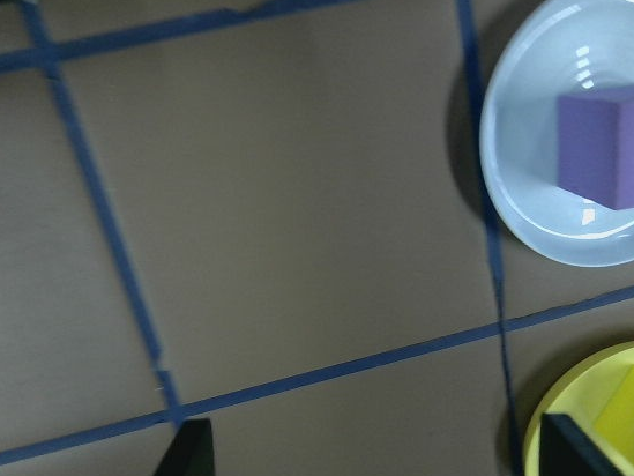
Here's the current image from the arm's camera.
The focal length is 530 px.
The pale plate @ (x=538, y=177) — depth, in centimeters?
36.4 centimeters

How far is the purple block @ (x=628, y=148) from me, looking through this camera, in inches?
11.7 inches

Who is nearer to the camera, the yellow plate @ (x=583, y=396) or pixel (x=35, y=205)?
Pixel (x=35, y=205)

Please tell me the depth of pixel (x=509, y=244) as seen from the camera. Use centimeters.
38.6 centimeters

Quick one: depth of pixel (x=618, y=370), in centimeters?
41.6 centimeters

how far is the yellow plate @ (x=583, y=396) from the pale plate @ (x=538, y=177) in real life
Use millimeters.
188 millimeters

